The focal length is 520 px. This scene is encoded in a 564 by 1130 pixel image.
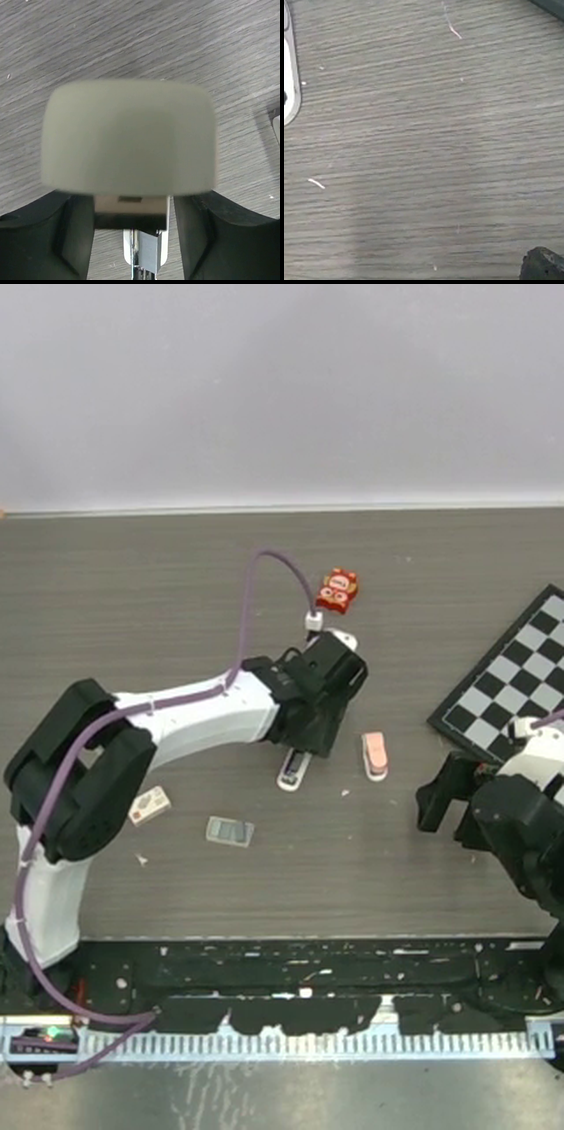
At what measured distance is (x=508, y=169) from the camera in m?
0.23

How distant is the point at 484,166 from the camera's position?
229 mm

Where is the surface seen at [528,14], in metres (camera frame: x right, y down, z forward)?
(0.044, -0.054, 0.237)

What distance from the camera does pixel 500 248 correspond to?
0.22 m

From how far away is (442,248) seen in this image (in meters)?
0.23

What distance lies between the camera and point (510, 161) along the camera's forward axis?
22.7cm

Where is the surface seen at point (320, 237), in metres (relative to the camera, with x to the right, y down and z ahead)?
(-0.049, 0.046, 0.243)

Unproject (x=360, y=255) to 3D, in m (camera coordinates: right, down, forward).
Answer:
(-0.029, 0.054, 0.236)

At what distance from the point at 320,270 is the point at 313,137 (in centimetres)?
6.5

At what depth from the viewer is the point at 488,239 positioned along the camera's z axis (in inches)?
8.79

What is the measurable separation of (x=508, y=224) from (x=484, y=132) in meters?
0.04

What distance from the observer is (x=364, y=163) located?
0.800 feet

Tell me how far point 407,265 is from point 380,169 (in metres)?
0.05

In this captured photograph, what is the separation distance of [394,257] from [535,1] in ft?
0.40

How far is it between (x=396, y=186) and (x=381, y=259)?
0.111 feet

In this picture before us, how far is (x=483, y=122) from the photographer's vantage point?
0.764 ft

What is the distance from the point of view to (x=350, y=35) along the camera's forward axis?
0.843ft

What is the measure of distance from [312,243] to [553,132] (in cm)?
12.1
